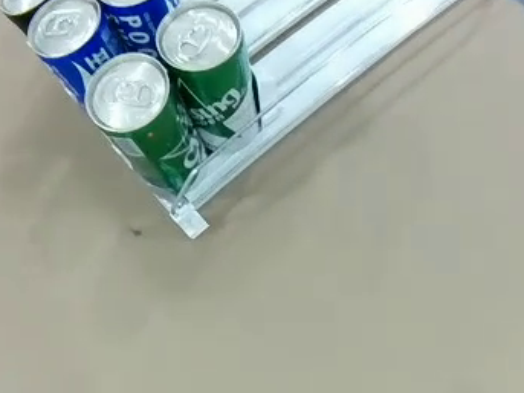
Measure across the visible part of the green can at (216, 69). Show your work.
Physical span ~ 4.5 cm
Endpoints: (179, 84), (248, 58)
Apparent span = sqrt((248 - 179)**2 + (84 - 58)**2) = 74 px
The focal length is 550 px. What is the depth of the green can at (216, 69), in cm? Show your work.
Distance from the camera = focal length * physical span / apparent span = 550 * 4.5 / 74 = 33.4 cm
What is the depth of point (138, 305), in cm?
43.3
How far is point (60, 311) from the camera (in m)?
0.437
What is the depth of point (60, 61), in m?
0.323
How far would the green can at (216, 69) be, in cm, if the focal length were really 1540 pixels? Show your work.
Distance from the camera = focal length * physical span / apparent span = 1540 * 4.5 / 74 = 93.6 cm
